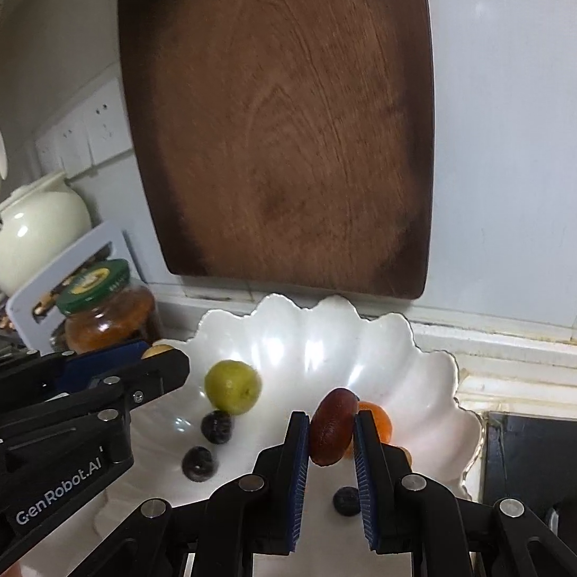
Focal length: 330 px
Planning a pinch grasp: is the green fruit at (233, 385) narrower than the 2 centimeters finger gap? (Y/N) N
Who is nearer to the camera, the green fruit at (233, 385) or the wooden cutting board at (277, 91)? the wooden cutting board
